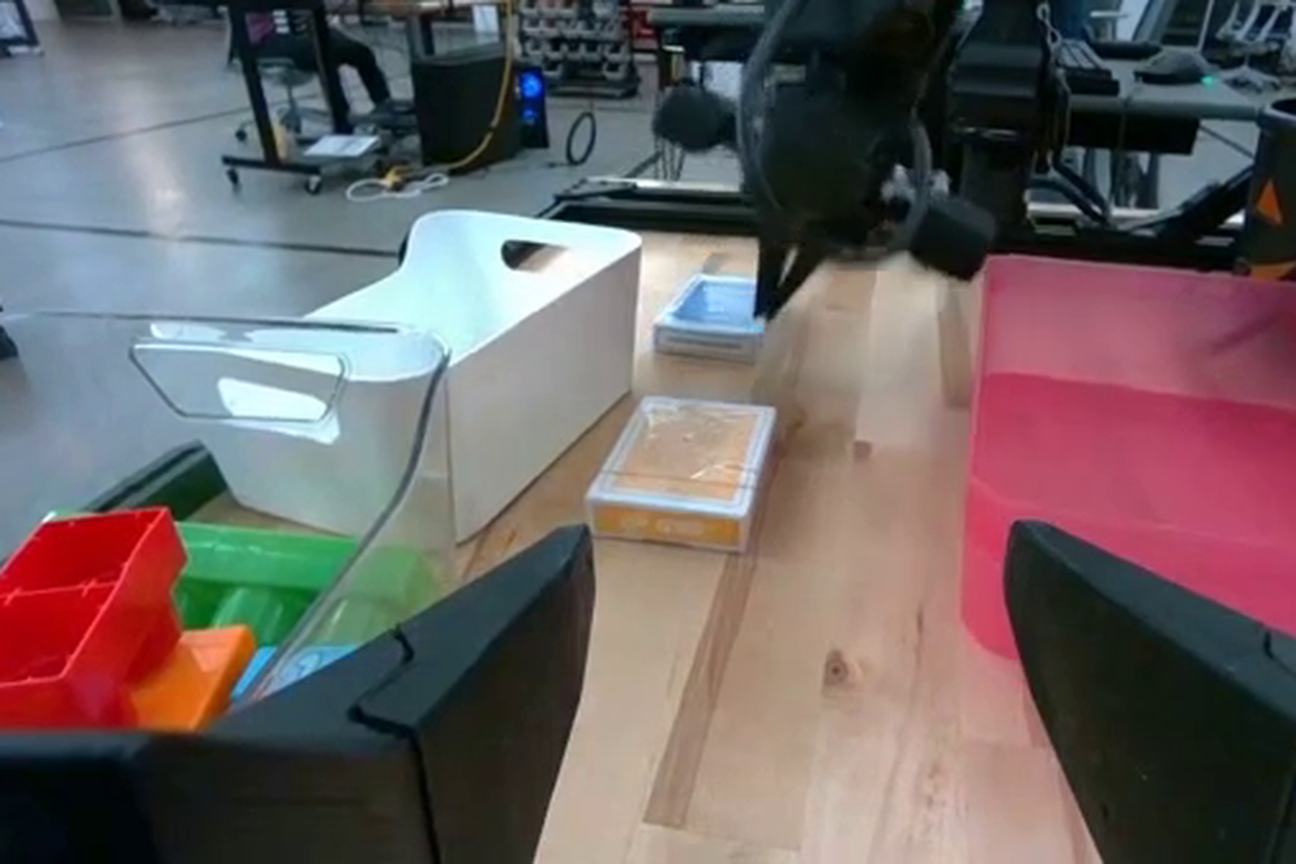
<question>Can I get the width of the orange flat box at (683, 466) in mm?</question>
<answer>I'd put it at 69 mm.</answer>
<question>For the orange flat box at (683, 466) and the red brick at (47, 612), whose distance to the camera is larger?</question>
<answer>The orange flat box.</answer>
